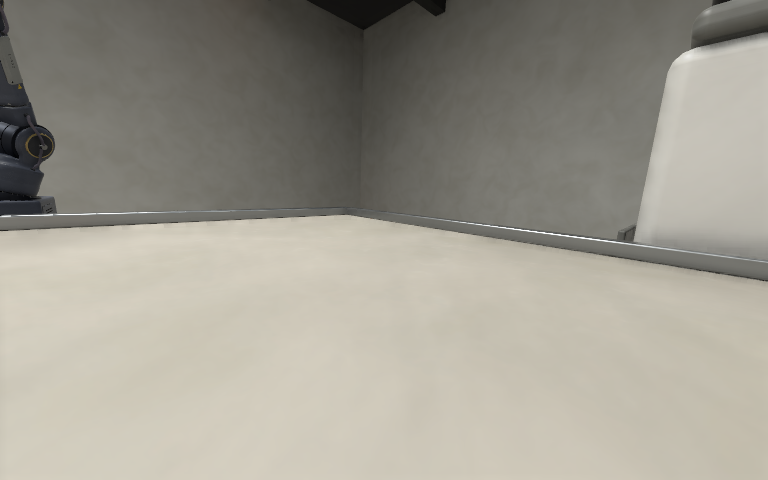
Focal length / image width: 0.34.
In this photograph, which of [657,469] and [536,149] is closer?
[657,469]

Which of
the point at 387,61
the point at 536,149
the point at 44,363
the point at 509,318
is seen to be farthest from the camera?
the point at 387,61

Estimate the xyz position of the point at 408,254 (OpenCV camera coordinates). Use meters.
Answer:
(0.041, 0.025, 0.473)

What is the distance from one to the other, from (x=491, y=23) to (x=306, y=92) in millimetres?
4099

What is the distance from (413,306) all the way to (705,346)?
0.731 ft

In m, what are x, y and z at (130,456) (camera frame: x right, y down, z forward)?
(-0.101, 0.087, 0.112)

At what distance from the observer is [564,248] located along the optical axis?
1.859 ft

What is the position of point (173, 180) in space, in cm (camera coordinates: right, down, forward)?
(-388.6, -109.8, 515.9)

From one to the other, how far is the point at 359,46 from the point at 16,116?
322.85 inches

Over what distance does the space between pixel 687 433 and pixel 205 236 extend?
2.201 ft

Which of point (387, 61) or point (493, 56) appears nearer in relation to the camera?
point (493, 56)

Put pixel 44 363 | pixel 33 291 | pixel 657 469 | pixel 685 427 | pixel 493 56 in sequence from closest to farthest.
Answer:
pixel 657 469
pixel 685 427
pixel 44 363
pixel 33 291
pixel 493 56

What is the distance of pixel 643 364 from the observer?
18.6 cm

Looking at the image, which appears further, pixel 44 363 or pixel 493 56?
pixel 493 56

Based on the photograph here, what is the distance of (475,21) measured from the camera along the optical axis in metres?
5.191

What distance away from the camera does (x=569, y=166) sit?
4344 mm

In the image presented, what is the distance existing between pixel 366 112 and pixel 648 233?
7.964 m

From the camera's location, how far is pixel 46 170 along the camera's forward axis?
13.535ft

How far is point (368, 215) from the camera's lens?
39.50 inches

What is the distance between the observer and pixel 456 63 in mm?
5552

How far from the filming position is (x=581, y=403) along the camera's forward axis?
149 mm

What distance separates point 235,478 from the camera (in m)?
0.105

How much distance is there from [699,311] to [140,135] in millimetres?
6588
